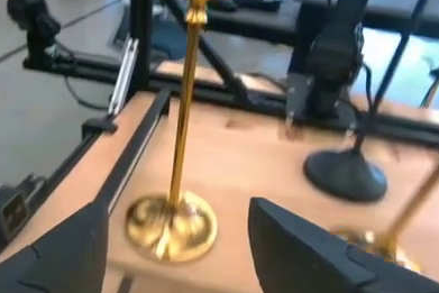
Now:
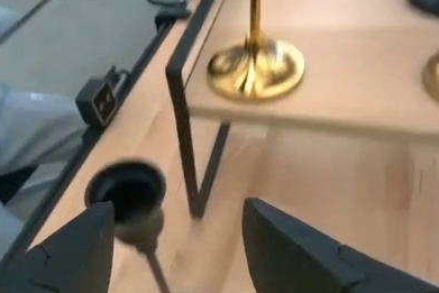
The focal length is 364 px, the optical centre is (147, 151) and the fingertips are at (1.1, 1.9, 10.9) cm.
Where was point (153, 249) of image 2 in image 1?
out of view
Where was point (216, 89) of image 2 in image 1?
[131, 237]
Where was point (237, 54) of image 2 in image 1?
[155, 206]
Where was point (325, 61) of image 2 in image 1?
[235, 225]
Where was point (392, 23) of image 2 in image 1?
[292, 192]
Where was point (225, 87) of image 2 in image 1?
[139, 237]
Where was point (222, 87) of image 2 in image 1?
[137, 236]
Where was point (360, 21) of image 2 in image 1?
[266, 186]
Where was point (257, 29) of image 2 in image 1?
[177, 193]
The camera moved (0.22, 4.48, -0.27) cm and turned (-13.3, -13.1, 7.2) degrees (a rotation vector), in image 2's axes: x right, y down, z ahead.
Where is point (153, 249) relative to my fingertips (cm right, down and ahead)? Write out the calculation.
Same point in image 1: out of view, so can't triangulate
Estimated depth ~ 16.7 cm
Right of the camera = (x - centre x) * depth / focal length = (153 - 147) * 16.7 / 364 = 0.3 cm
Down from the camera = (y - centre y) * depth / focal length = (249 - 151) * 16.7 / 364 = 4.5 cm
Offset = (right, down, depth) - fingertips = (0.3, 4.5, 16.7) - (1.1, 1.9, 10.9) = (-0.8, 2.6, 5.8) cm
Between the fingers? no
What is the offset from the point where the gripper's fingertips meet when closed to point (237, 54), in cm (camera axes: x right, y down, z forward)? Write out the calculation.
Same point in image 1: (155, 206)
Lens distortion: small
Corrected for the turn = (155, 206) rotated by (13.3, 13.1, -7.2) degrees = (242, 114)
Disparity in y = 114 - 54 = 60 px
Pixels from centre = 114 - 151 = -37 px
Depth = (focal length * move down - pixels from centre * move ahead) / disparity = (364 * 4.48 - (-37) * (-0.27)) / 60 = (1630.72 - 9.99) / 60 = 1620.73 / 60 = 27.0 cm
Right of the camera = (x - centre x) * depth / focal length = (237 - 147) * 27.0 / 364 = 6.7 cm
Down from the camera = (y - centre y) * depth / focal length = (54 - 151) * 27.0 / 364 = -7.2 cm
Offset = (right, down, depth) - fingertips = (6.7, -7.2, 27.0) - (1.1, 1.9, 10.9) = (5.6, -9.1, 16.1) cm
Between the fingers? no
